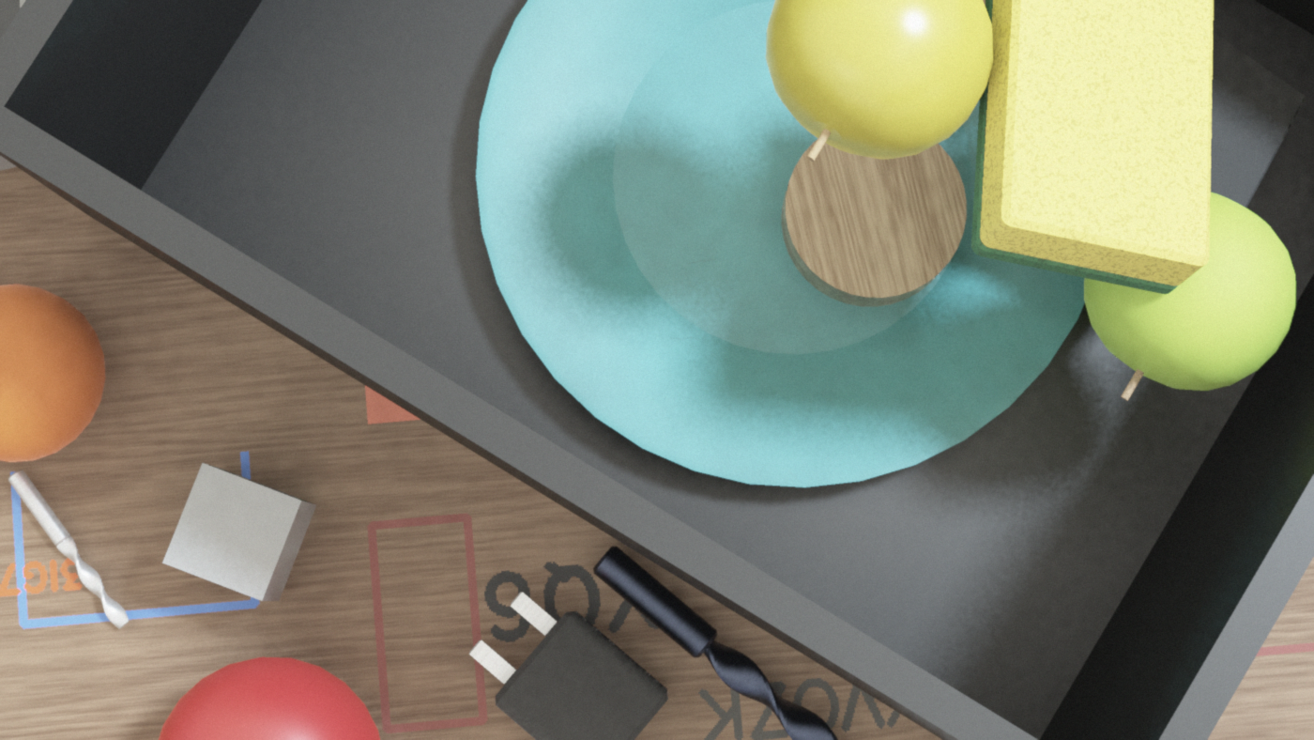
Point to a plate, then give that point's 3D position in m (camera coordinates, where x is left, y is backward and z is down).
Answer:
(699,270), at (-0.015, -0.833, -0.035)

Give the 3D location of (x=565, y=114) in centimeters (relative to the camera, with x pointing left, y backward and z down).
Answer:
(3.3, -83.2, -9.1)

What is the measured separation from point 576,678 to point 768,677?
72 millimetres

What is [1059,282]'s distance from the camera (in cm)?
82.1

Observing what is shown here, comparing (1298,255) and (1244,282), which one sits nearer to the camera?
(1244,282)

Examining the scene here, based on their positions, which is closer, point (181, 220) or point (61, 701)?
point (181, 220)

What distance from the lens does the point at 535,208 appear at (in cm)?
82.6

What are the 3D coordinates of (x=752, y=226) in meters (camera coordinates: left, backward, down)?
(-0.034, -0.835, -0.051)

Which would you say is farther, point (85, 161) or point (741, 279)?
point (741, 279)

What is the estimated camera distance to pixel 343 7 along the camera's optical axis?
2.777 ft

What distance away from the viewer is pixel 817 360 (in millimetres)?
829

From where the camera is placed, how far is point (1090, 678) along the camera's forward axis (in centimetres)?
79.9

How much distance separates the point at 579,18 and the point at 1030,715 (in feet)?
0.967

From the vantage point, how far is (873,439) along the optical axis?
816 millimetres

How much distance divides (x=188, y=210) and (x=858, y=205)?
0.241m

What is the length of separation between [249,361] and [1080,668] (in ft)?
1.038

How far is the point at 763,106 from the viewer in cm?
83.9

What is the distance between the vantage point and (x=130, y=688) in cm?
82.5
